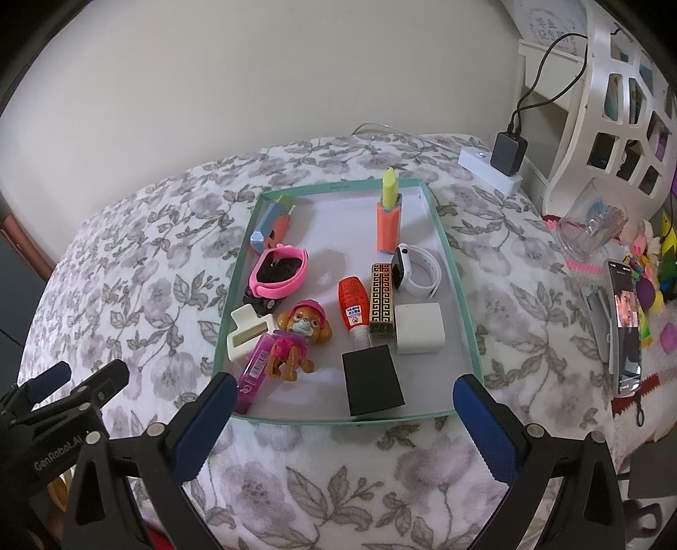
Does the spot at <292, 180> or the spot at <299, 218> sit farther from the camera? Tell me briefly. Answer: The spot at <292, 180> is the more distant one.
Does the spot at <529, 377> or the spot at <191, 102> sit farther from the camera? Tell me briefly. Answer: The spot at <191, 102> is the more distant one.
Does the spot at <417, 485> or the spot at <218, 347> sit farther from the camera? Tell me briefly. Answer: The spot at <218, 347> is the more distant one.
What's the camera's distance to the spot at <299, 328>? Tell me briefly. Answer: Depth: 21.4cm.
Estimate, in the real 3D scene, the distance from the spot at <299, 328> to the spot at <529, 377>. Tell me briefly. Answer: 22.6cm
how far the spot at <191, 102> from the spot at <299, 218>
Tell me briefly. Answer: roughly 44.7cm
